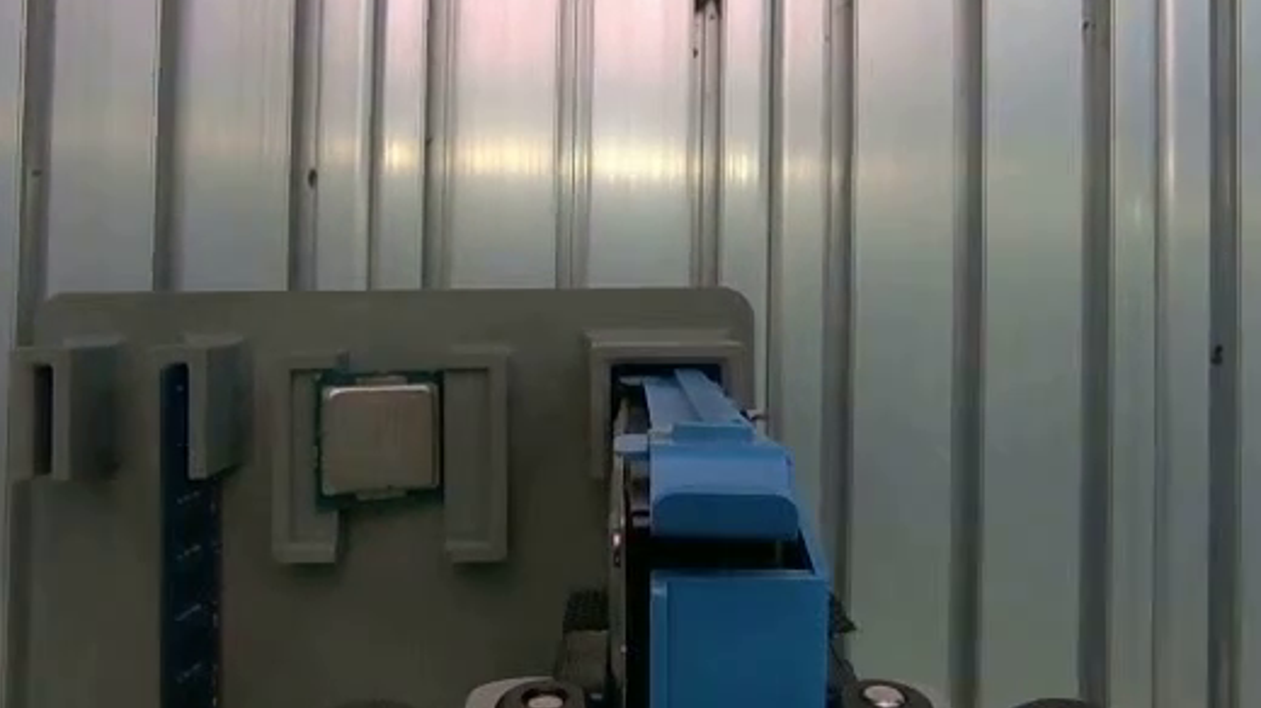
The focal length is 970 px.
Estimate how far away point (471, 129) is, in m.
0.289
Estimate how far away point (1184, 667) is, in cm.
29.0
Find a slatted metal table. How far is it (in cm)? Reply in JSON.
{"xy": [1029, 277], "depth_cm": 29.2}
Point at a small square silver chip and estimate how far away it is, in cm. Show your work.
Location: (379, 435)
Edge pixels: (379, 379), (379, 498)
Apparent size = 498 - 379 = 119 px
Real size: about 3.3 cm
Distance from the camera = focal length * real size / apparent size = 970 * 3.3 / 119 = 26.9 cm
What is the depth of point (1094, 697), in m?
0.289
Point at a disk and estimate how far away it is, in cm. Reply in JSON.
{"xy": [714, 592], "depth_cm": 11.6}
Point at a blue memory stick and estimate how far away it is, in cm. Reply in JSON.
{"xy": [175, 568], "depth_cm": 25.3}
